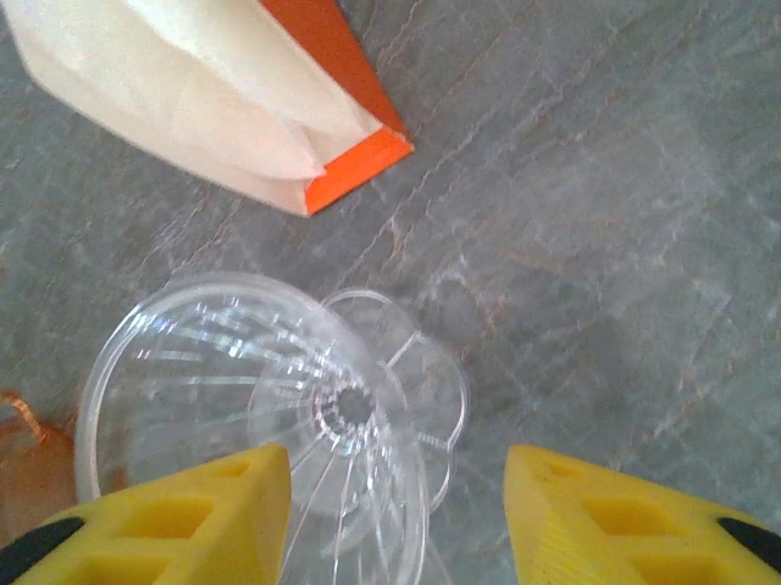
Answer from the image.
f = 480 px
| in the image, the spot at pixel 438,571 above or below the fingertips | Below |
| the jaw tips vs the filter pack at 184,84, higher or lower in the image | Lower |
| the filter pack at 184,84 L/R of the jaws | Left |
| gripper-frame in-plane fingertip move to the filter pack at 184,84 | 0.059 meters to the left / 0.066 meters up |
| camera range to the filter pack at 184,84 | 0.133 meters |
